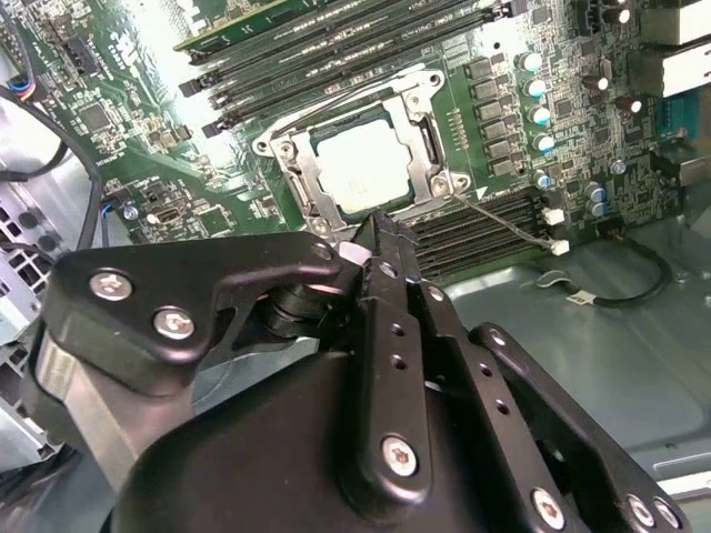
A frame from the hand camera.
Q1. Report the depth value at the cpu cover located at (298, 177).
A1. 23.5 centimetres

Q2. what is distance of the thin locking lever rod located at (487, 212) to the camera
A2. 24.5 centimetres

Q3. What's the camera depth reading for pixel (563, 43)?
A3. 20.7 centimetres

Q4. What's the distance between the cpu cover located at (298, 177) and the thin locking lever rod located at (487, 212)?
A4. 10.6 centimetres

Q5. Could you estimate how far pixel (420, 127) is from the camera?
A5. 22.5 centimetres

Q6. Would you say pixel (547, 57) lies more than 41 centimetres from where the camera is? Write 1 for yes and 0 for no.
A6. 0

